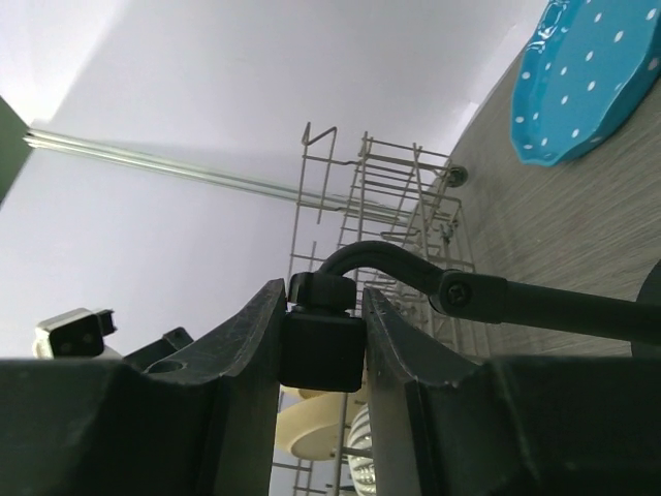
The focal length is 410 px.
* **farther-by the surface at (x=26, y=334) vs the surface at (x=500, y=50):** 29 centimetres
* **est. distance the surface at (x=255, y=279) to the surface at (x=500, y=50):** 65 centimetres
* **nearest to cam (the surface at (x=259, y=104)|the surface at (x=88, y=319)):** the surface at (x=88, y=319)
